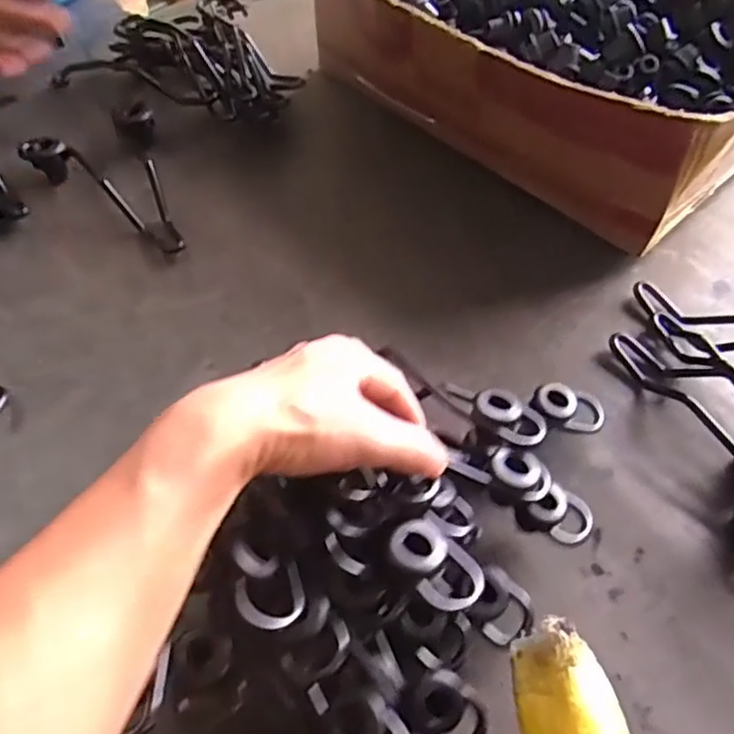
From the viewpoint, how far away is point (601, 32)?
0.604 meters

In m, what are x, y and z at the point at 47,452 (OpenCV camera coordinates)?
(-0.221, 0.060, 0.468)

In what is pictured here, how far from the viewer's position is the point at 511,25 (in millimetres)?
607

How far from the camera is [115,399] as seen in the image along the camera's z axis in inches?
19.42

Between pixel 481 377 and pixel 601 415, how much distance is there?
9.3 centimetres

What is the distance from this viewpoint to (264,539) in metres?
0.333

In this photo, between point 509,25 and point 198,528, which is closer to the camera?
point 198,528

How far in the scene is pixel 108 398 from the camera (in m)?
0.494

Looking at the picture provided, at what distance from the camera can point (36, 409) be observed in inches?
19.26

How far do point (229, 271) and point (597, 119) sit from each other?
318 mm

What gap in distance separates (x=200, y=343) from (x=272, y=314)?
62 mm

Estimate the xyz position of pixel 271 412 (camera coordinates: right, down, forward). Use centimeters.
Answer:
(-4.2, 2.0, 28.9)

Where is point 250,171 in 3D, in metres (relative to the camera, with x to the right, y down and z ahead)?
(-0.109, -0.184, 0.631)

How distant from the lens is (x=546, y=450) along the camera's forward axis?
0.438 m

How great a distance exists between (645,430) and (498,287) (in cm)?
17.1

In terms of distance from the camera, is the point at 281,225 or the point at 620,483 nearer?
the point at 620,483

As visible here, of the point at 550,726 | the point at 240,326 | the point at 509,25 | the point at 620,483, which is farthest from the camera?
the point at 509,25

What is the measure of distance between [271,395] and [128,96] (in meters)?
0.532

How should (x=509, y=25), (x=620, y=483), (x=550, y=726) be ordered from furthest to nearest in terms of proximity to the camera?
(x=509, y=25) > (x=620, y=483) > (x=550, y=726)

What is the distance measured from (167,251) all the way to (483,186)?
11.48 inches

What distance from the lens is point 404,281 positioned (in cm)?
56.3

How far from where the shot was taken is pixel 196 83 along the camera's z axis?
0.649 meters
